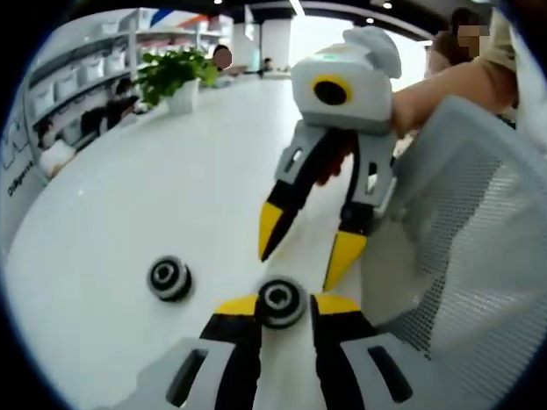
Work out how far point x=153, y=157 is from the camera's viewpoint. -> It's 0.341 m away.
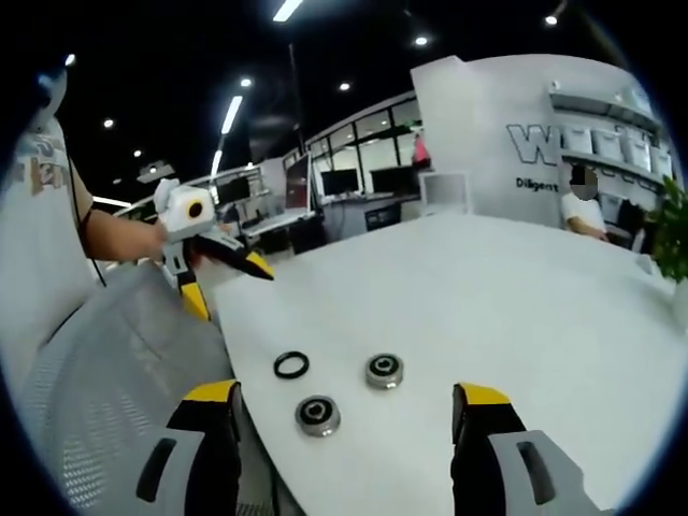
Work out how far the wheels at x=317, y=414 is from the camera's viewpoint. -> It's 0.176 m away.
